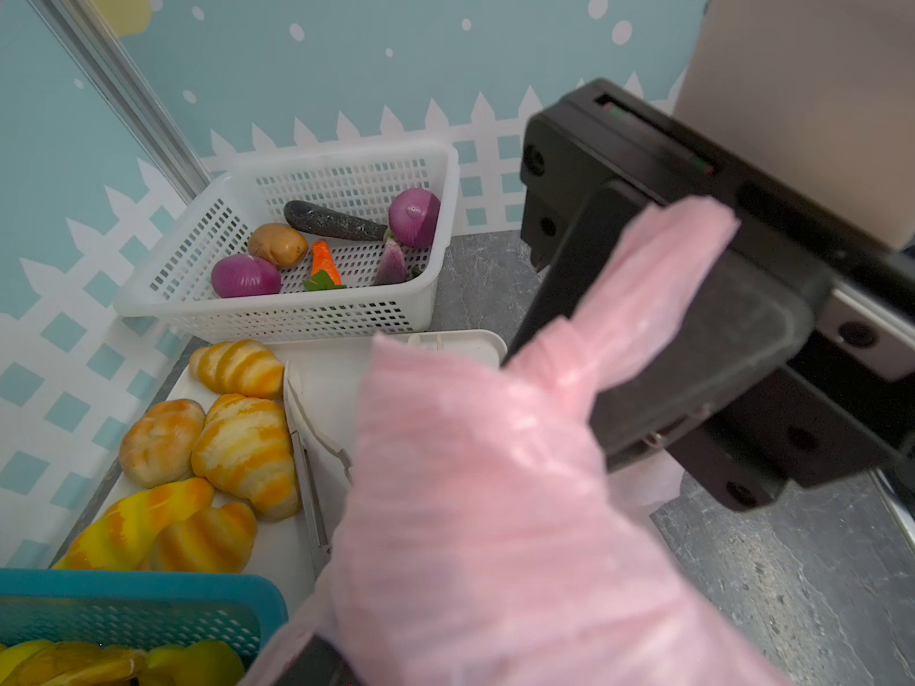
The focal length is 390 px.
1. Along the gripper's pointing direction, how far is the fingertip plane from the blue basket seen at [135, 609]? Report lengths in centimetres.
7.8 cm.
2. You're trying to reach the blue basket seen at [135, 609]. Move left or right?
Left.
